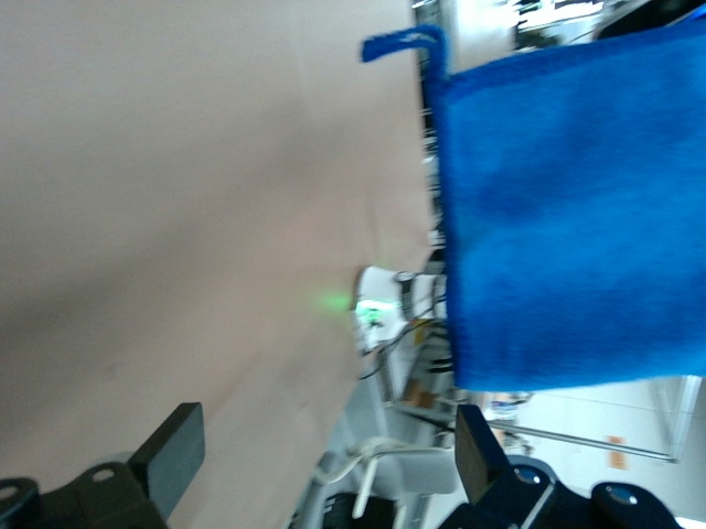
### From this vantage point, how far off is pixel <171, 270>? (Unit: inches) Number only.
22.5

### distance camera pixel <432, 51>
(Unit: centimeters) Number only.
19.5

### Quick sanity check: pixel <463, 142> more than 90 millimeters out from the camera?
Yes

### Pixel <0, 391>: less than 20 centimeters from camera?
No

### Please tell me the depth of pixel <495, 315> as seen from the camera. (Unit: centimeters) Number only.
21.6

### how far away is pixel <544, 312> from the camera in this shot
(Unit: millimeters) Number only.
209

